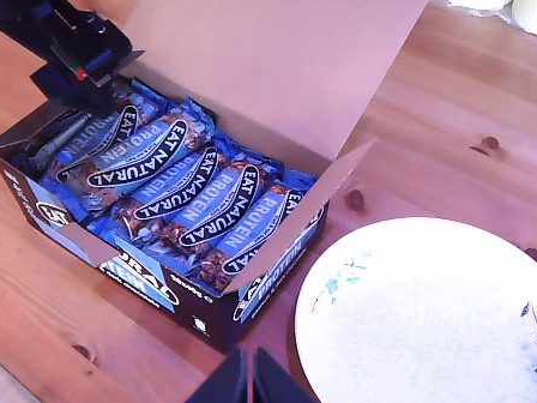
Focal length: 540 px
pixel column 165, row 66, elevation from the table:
9 centimetres
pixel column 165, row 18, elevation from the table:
11 centimetres
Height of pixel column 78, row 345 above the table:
0 centimetres
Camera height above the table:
38 centimetres
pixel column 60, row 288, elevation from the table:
0 centimetres
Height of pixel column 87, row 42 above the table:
19 centimetres
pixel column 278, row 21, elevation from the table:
13 centimetres
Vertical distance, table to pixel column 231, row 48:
11 centimetres
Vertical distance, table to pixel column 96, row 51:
19 centimetres
